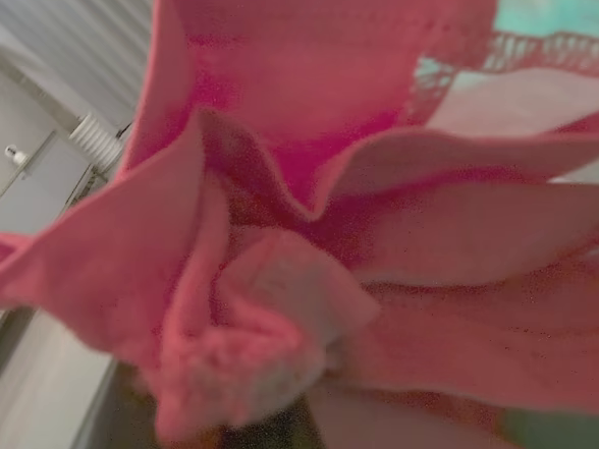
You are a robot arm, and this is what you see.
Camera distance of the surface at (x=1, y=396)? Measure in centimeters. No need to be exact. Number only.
185
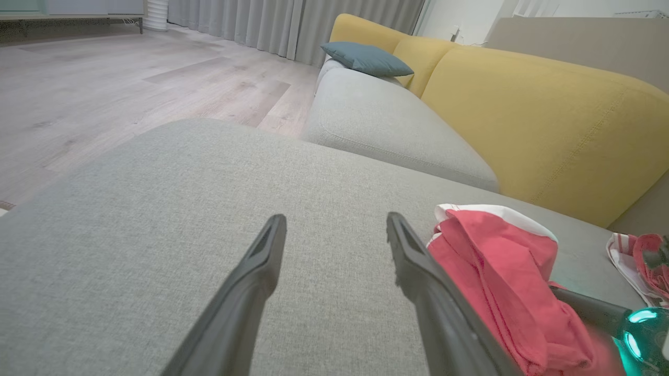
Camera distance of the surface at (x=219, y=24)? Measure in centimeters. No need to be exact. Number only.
323
